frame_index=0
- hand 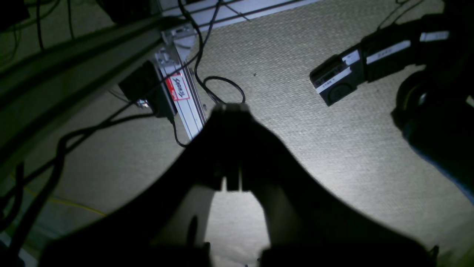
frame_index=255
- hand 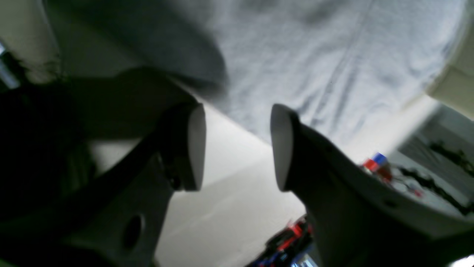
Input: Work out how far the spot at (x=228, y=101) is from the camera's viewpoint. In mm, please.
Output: About 124 millimeters
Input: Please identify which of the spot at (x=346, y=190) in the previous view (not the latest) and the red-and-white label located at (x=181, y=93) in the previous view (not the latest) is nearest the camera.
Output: The red-and-white label located at (x=181, y=93) in the previous view (not the latest)
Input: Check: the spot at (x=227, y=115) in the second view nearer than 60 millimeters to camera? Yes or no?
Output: No
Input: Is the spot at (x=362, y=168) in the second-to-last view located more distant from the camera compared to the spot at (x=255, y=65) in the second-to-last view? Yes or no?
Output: Yes
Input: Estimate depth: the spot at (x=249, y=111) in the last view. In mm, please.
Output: About 141 millimeters
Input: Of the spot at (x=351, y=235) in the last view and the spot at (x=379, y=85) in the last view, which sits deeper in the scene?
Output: The spot at (x=379, y=85) in the last view
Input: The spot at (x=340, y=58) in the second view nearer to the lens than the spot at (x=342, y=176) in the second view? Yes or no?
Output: No
